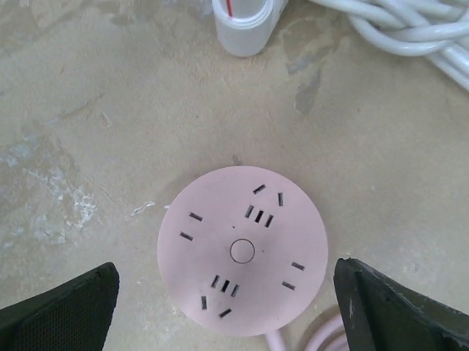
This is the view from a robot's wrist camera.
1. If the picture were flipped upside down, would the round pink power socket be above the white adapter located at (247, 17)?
yes
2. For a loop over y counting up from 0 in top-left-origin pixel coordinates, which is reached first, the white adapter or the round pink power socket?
the white adapter
